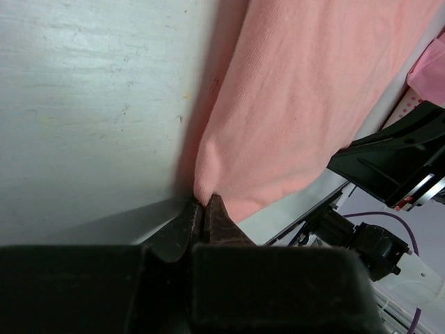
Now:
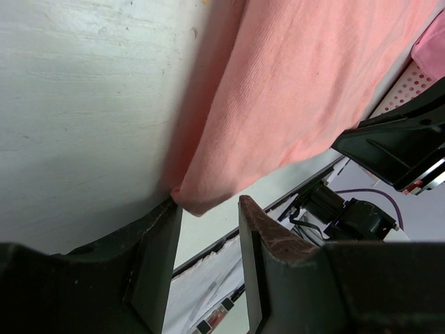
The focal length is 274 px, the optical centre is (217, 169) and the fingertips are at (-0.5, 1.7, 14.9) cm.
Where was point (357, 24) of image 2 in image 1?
[329, 77]
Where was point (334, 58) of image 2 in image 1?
[315, 105]
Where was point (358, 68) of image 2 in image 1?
[342, 107]
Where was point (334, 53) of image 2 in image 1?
[314, 102]
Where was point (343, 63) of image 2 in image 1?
[325, 108]
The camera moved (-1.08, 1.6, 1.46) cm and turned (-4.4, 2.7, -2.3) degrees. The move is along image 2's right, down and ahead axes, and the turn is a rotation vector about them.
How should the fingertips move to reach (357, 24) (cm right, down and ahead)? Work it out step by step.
Match in image 1: (329, 77)
Lens distortion: small
Corrected for the turn = (329, 77) rotated by (4.4, -2.7, 2.3) degrees = (321, 59)
Shift in x = 321 - 357 = -36 px
Pixels from centre = 321 - 217 = 104 px
Depth = (focal length * move right - pixels from centre * move ahead) / shift = (274 * (-1.08) - 104 * 1.46) / (-36) = (-295.92 - 151.84) / (-36) = -447.76 / (-36) = 12.4 cm
Right of the camera ≈ 6.4 cm
Down from the camera ≈ -6.7 cm
Offset = (right, down, depth) - fingertips = (6.4, -6.7, 12.4) - (-0.5, 1.7, 14.9) = (6.9, -8.4, -2.5) cm
Between the fingers? no
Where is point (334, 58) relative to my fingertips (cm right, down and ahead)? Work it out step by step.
Match in image 1: (315, 105)
Lens distortion: small
Corrected for the turn = (315, 105) rotated by (4.4, -2.7, 2.3) degrees = (305, 87)
Shift in x = 305 - 334 = -29 px
Pixels from centre = 305 - 217 = 88 px
Depth = (focal length * move right - pixels from centre * move ahead) / shift = (274 * (-1.08) - 88 * 1.46) / (-29) = (-295.92 - 128.48) / (-29) = -424.4 / (-29) = 14.6 cm
Right of the camera = (x - centre x) * depth / focal length = (334 - 217) * 14.6 / 274 = 6.2 cm
Down from the camera = (y - centre y) * depth / focal length = (58 - 169) * 14.6 / 274 = -5.9 cm
Offset = (right, down, depth) - fingertips = (6.2, -5.9, 14.6) - (-0.5, 1.7, 14.9) = (6.7, -7.6, -0.3) cm
Between the fingers? no
